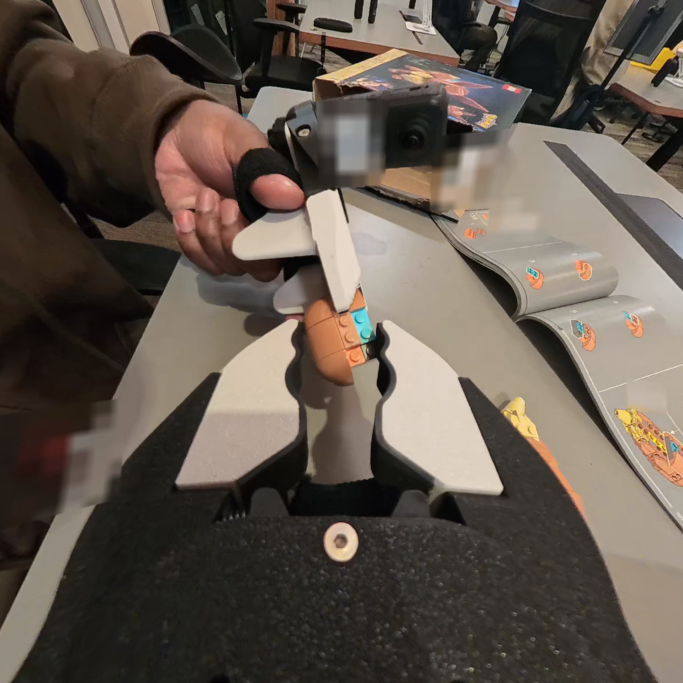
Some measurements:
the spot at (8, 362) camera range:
0.161m
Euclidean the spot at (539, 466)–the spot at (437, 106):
0.207m
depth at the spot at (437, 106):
0.177m
